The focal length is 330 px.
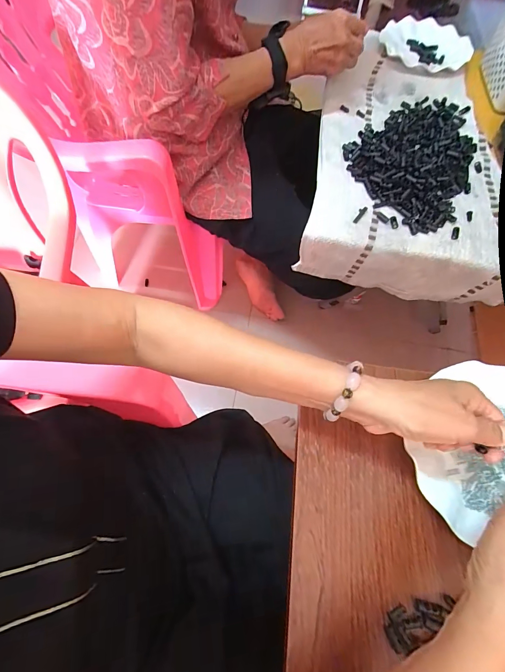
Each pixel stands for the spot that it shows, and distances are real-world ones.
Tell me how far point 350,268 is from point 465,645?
44.9 cm

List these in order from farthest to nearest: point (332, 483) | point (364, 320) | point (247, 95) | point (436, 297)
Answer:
point (364, 320)
point (436, 297)
point (247, 95)
point (332, 483)

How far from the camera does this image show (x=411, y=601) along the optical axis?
288mm

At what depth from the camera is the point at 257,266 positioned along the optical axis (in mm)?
911

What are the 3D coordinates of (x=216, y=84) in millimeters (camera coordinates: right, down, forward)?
(-53, -369, 483)

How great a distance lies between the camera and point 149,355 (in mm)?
298

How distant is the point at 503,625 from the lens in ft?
0.662

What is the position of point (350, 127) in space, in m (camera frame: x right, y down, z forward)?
(0.167, -0.356, 0.565)

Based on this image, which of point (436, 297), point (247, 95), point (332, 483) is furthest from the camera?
point (436, 297)

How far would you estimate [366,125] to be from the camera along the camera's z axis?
0.568 m

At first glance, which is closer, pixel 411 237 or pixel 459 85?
pixel 411 237

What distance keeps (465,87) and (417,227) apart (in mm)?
338

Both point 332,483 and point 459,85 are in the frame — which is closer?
point 332,483

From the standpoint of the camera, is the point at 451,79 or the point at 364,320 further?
the point at 364,320

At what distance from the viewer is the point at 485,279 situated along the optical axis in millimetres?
496

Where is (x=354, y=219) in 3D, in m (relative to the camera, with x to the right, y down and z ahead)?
(0.153, -0.174, 0.493)

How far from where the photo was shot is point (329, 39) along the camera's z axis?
1.597ft

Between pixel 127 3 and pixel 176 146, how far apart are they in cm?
19.6

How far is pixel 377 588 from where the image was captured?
29.4 cm

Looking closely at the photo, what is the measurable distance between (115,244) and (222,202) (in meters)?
0.637

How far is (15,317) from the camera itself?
0.214 meters

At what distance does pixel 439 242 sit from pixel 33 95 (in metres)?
0.806

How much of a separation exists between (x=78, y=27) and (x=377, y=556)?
73.4 centimetres
